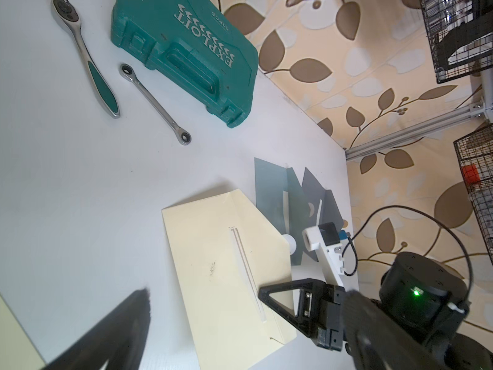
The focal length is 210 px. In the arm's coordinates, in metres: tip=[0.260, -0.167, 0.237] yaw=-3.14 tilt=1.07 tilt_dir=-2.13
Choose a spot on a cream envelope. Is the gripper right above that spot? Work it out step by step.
Cream envelope: pixel (230, 251)
Going straight down, the gripper lands at: (116, 282)
Offset right in the image ≈ 0.137 m
Offset up in the image ≈ 0.038 m
Image right, in the arm's axes = (cos(yaw), sin(yaw)) = (cos(-3.14), sin(-3.14)) = (-1.000, -0.002)
Image up, in the arm's axes = (-sin(yaw), cos(yaw)) = (0.002, -1.000)
Move = offset right × image right + offset up × image up = 0.137 × (-1.000, -0.002) + 0.038 × (0.002, -1.000) = (-0.137, -0.038) m
Target = tip + move = (0.260, -0.167) + (-0.137, -0.038) = (0.123, -0.205) m
Length of the move = √((-0.137)² + (-0.038)²) = 0.142 m
Lined up (within 0.02 m)? 0.142 ≥ 0.02, so no
